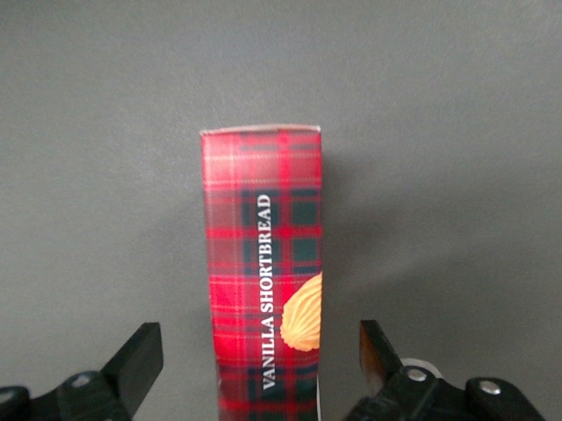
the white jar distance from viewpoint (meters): no white jar visible
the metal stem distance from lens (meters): not found
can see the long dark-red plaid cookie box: yes
